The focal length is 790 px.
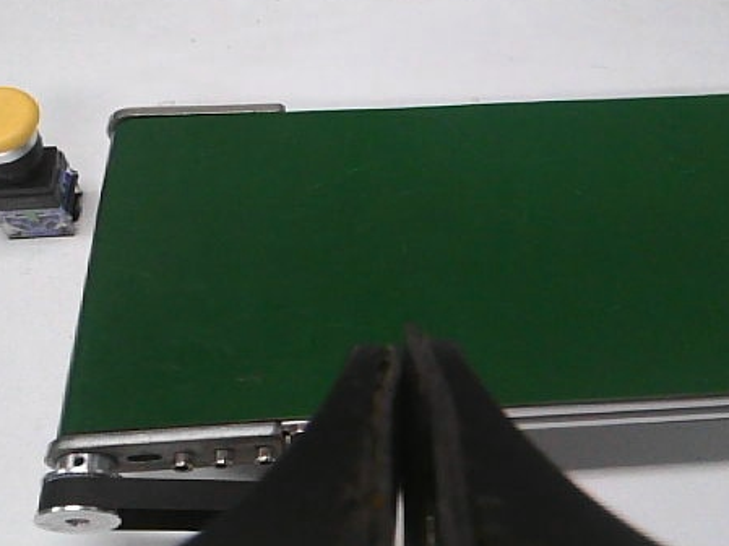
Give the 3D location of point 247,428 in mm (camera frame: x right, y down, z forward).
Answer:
(-41, 54, 287)

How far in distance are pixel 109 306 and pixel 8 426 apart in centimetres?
9.1

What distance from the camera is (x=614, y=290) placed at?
316mm

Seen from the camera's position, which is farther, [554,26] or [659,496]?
[554,26]

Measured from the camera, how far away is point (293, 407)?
0.291 m

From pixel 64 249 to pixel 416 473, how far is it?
13.82 inches

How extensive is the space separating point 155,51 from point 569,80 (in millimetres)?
254

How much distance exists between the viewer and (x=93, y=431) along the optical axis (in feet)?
0.944

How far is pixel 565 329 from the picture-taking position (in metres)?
0.307

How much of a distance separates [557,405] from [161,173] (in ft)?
0.631

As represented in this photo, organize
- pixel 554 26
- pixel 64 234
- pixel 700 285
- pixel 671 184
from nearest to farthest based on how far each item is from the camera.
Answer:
pixel 700 285 < pixel 671 184 < pixel 64 234 < pixel 554 26

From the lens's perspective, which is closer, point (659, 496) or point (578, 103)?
point (659, 496)

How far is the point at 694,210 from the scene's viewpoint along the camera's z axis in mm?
337

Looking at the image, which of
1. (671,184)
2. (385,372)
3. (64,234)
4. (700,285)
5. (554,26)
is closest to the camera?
(385,372)

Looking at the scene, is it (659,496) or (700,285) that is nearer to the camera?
(700,285)

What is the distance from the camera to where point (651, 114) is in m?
0.366

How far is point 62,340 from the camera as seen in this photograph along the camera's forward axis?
386mm

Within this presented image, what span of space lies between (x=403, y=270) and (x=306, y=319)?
0.145 feet

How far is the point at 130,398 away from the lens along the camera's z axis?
0.294m

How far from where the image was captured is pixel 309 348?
0.997ft

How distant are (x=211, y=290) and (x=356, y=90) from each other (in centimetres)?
19.9

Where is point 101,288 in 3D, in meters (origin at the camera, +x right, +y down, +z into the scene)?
(-0.103, 0.006, 0.320)

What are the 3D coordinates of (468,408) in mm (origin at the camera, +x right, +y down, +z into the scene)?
(12, 15, 91)
